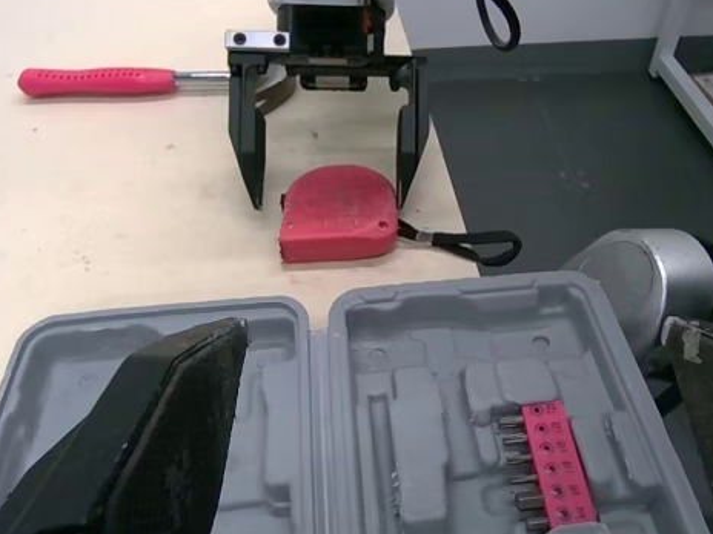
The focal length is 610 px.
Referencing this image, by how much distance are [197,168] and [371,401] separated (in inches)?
7.67

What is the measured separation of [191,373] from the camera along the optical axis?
77mm

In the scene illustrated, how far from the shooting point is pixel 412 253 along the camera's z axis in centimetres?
30.5

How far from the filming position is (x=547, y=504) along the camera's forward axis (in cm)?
19.6

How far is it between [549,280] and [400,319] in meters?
0.07

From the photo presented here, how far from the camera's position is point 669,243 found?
0.35m

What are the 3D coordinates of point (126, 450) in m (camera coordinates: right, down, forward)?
(-0.023, 0.019, 0.063)

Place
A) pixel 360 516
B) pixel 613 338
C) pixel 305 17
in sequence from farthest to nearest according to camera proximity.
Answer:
pixel 305 17
pixel 613 338
pixel 360 516

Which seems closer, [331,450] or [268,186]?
[331,450]

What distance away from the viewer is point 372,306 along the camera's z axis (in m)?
0.26

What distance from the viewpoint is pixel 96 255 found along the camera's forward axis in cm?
31.9

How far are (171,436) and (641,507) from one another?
193 mm

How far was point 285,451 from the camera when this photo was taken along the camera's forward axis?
216 millimetres

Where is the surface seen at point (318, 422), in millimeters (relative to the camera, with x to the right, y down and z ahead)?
(-13, 57, 221)

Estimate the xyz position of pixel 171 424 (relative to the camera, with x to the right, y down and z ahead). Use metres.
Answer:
(-0.021, 0.018, 0.070)

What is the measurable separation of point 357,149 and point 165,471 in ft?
1.02

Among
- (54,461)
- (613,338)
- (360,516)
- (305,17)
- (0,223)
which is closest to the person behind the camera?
(54,461)

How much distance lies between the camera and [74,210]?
1.127ft

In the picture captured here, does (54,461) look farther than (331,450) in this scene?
No

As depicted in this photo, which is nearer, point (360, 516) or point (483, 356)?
point (360, 516)

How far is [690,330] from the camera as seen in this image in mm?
90

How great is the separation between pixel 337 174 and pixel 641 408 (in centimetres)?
19.0

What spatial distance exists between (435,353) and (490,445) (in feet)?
0.17
